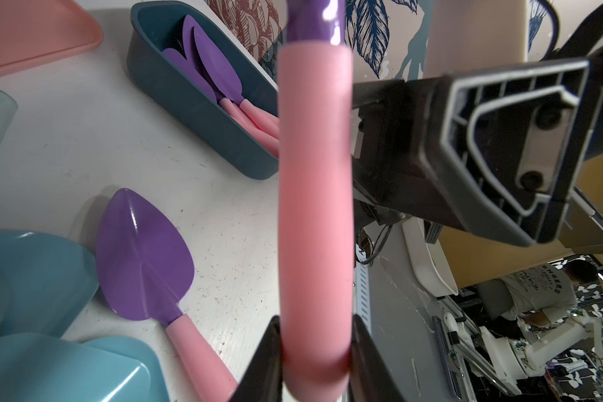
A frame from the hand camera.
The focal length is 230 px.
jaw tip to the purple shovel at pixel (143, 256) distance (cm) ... 17.3
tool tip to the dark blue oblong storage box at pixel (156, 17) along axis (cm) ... 27.8
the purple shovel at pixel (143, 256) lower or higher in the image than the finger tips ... higher
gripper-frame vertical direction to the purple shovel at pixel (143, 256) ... down
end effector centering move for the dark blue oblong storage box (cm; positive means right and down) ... (-19.7, -14.6)
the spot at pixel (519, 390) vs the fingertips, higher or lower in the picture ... lower
